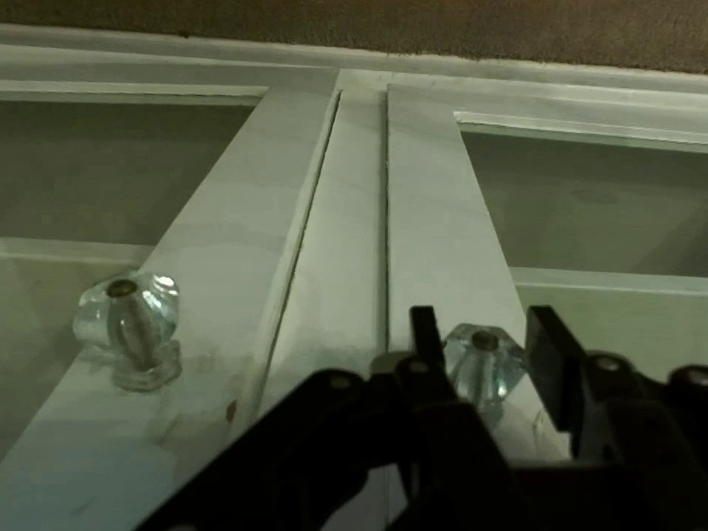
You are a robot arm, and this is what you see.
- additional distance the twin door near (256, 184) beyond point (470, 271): 75 mm
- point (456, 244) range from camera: 258 mm
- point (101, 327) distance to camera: 158 mm
